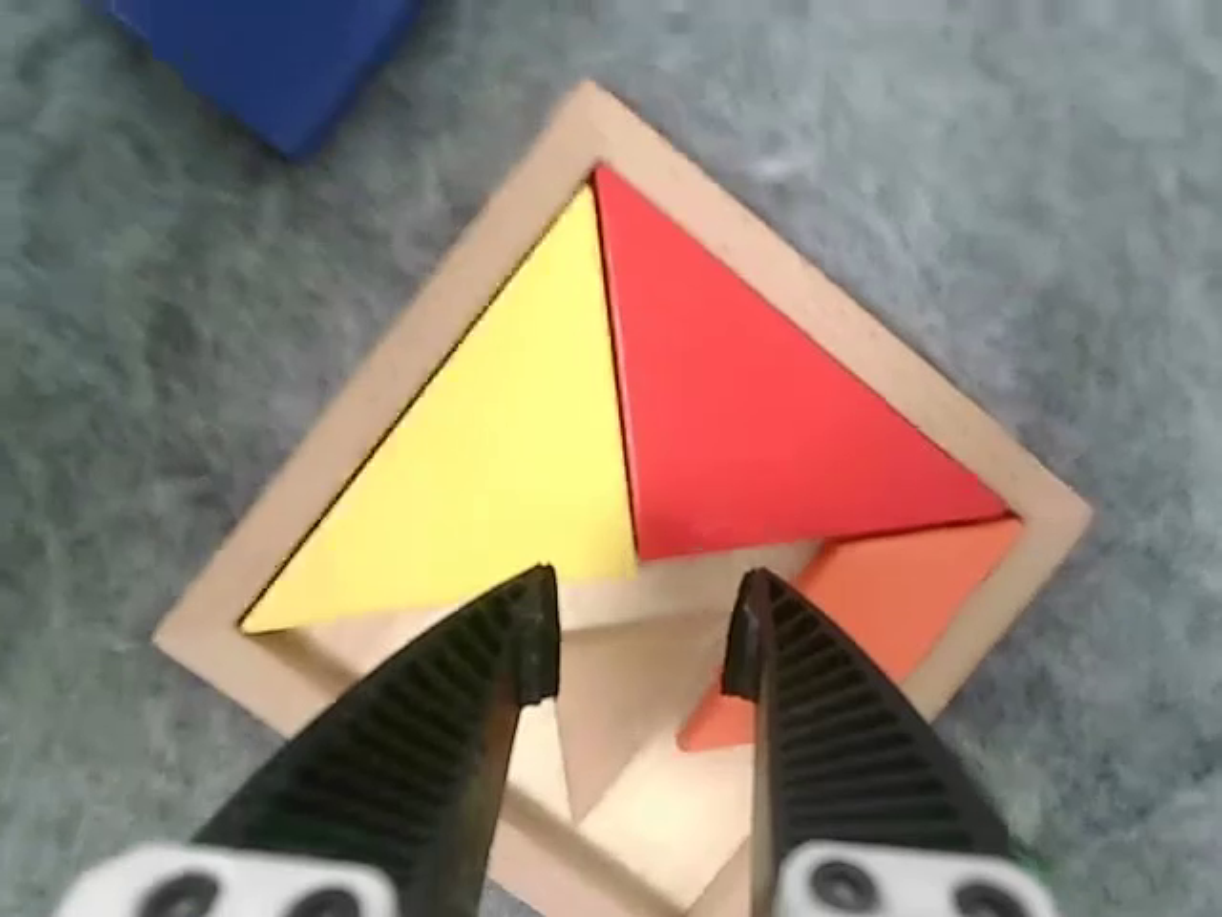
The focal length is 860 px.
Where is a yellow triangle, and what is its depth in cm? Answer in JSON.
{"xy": [499, 476], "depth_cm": 14.6}
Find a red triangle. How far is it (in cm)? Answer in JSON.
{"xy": [760, 444], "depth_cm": 15.1}
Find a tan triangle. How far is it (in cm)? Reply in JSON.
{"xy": [625, 677], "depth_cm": 15.8}
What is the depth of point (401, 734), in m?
0.092
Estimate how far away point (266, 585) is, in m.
0.145
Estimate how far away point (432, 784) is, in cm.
8.6
